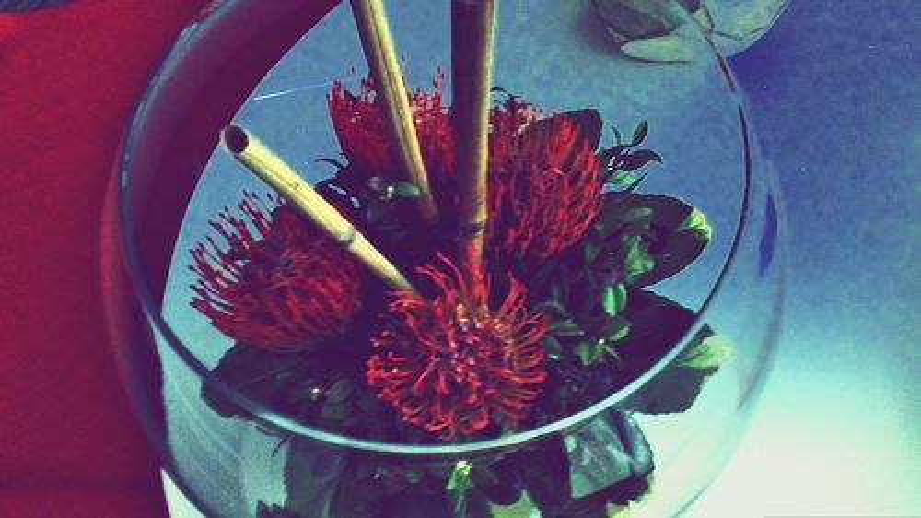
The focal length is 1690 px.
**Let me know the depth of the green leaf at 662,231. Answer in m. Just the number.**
0.978

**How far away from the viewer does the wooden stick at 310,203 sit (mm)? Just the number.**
773

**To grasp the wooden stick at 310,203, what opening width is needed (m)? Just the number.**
0.011

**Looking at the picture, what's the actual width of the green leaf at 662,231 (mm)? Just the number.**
55

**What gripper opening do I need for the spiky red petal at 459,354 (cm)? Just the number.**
9.3

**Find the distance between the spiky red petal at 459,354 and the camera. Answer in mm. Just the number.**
893

